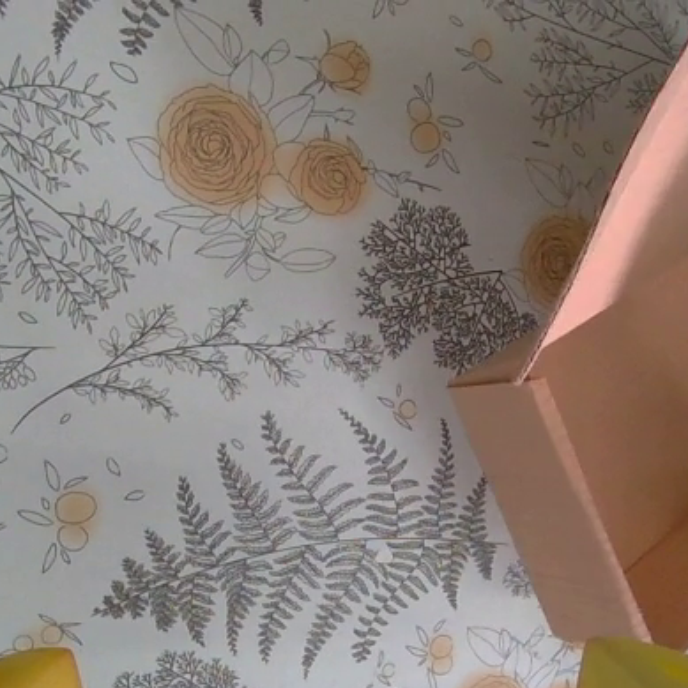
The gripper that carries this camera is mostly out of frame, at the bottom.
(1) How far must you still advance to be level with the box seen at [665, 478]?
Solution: Close to 16.0 cm.
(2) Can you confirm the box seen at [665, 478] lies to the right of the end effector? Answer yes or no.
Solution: Yes
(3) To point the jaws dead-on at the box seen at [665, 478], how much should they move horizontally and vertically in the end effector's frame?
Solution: Shift 13.2 cm to the right and 6.2 cm down.
